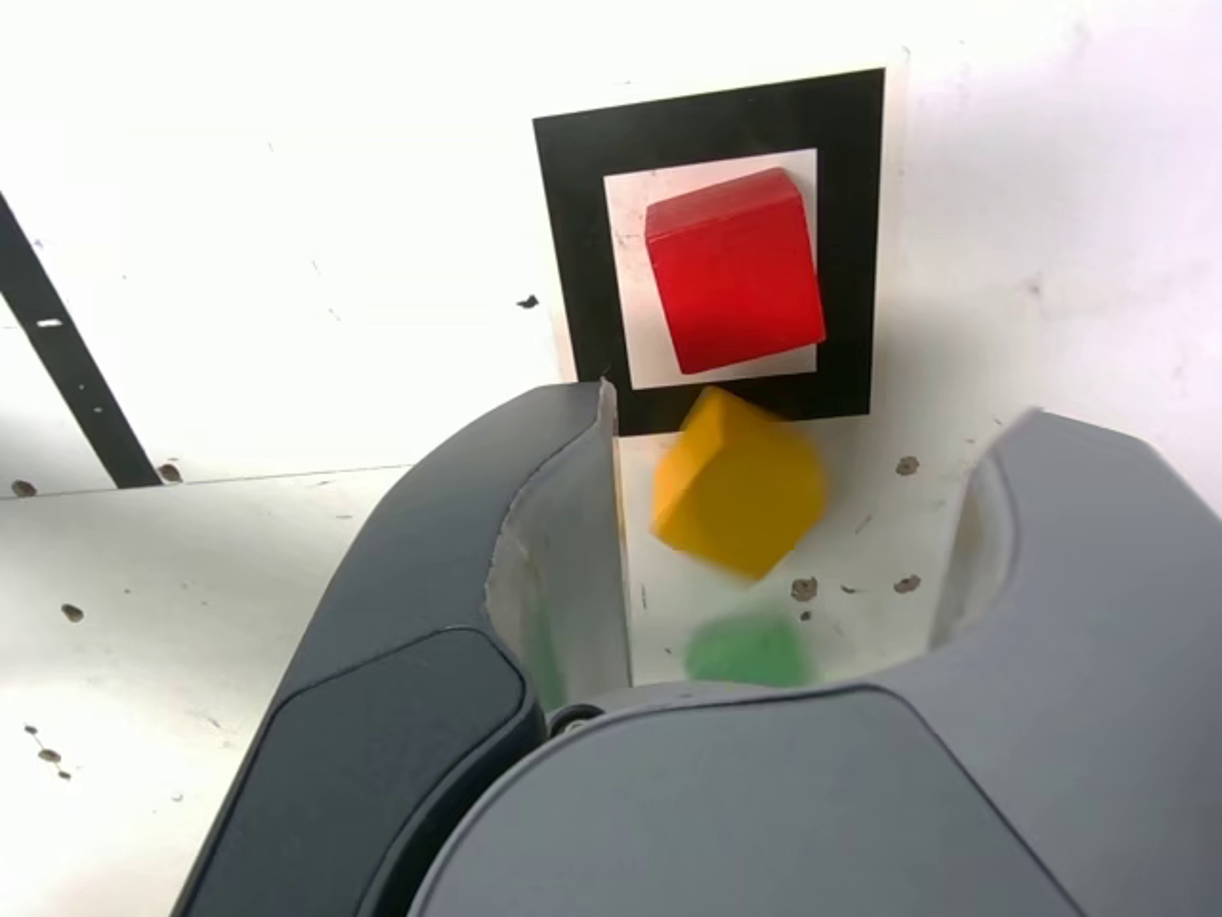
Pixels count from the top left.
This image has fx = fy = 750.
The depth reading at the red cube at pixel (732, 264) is 19 centimetres.
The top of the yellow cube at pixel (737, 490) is 3 centimetres above the table.
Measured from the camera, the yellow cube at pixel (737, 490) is 24 centimetres away.
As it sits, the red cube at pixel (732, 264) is 4 centimetres tall.
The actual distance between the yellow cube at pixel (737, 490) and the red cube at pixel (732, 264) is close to 8 centimetres.
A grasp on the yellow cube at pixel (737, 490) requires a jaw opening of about 5 centimetres.
